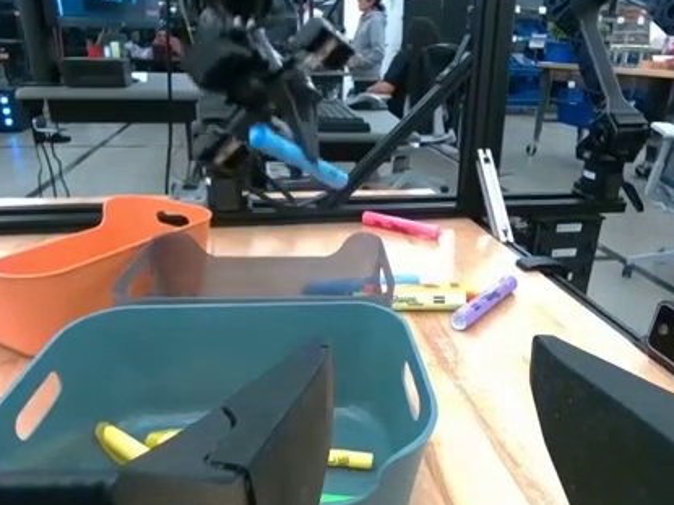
The range from the camera to pixel (156,457) is 63 mm.
From the lens, pixel (88,247) is about 557 mm away.
Pixel (567,228) is at a depth of 820 mm.
The range from the camera to pixel (47,56) is 1069 mm.
